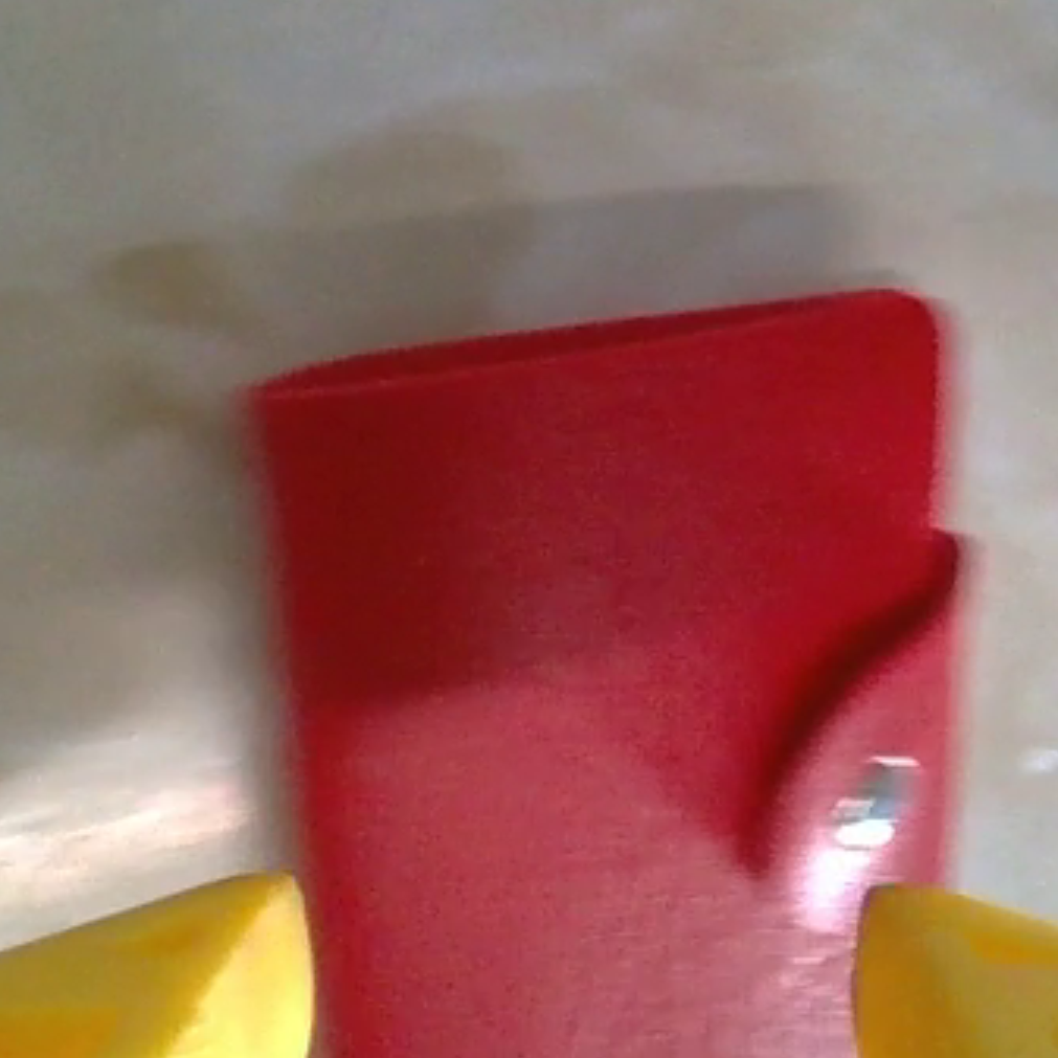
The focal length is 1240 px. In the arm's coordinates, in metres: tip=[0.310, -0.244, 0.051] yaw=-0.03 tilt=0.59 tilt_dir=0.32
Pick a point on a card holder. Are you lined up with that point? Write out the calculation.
Card holder: pixel (594, 733)
Where the gripper would land: (448, 809)
Offset right in the picture ≈ 0.015 m
Offset up in the picture ≈ 0.004 m
Picture right, in the arm's axes = (cos(yaw), sin(yaw)) = (cos(-0.03), sin(-0.03)) = (1.000, -0.030)
Picture up, in the arm's axes = (-sin(yaw), cos(yaw)) = (0.030, 1.000)
Move = offset right × picture right + offset up × picture up = 0.015 × (1.000, -0.030) + 0.004 × (0.030, 1.000) = (0.015, 0.004) m
Goal = tip + move = (0.310, -0.244) + (0.015, 0.004) = (0.325, -0.240) m
Distance to move = √(0.015² + 0.004²) = 0.016 m
Lined up (within 0.02 m)? 0.016 < 0.02, so yes
